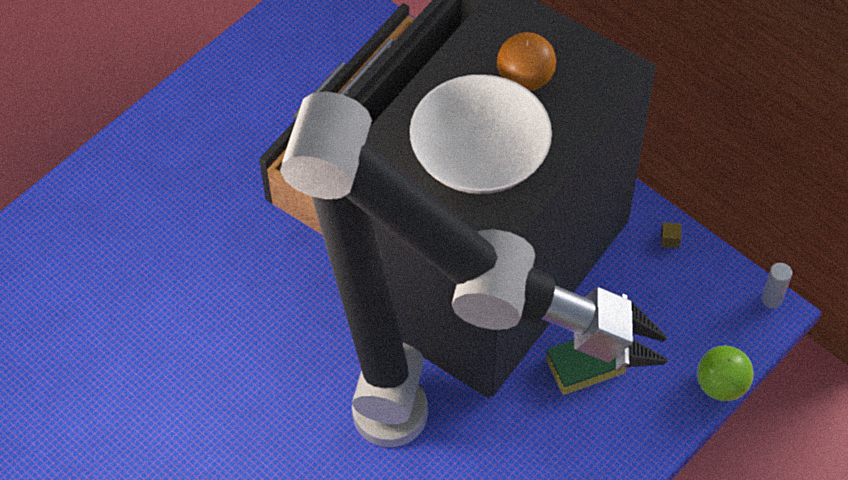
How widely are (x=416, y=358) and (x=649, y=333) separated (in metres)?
0.404

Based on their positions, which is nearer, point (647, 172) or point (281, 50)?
point (281, 50)

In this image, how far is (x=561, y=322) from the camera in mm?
2168

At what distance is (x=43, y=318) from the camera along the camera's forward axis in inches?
106.14

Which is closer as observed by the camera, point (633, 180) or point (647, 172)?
point (633, 180)

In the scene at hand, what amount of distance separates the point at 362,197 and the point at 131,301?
2.625 feet

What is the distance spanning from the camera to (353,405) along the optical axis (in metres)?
2.498

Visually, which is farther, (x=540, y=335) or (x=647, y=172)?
(x=647, y=172)

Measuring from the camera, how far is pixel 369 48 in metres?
2.644

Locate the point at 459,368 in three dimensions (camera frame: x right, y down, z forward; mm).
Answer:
(54, 194, 2600)

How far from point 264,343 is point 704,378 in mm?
675

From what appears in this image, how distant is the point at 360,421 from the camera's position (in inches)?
100.79

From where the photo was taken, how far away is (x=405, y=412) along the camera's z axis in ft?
8.127

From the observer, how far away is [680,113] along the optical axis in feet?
10.759

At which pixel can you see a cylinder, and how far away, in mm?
[776, 285], 2635 mm

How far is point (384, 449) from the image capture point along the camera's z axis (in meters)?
2.574

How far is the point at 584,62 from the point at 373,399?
0.567 meters

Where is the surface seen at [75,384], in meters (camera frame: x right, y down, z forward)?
(-0.534, 0.221, 2.635)

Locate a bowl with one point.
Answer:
[480, 133]
